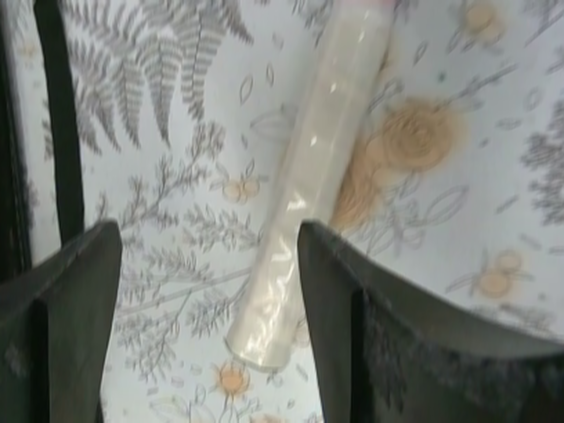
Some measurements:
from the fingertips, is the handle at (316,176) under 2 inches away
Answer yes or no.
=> no
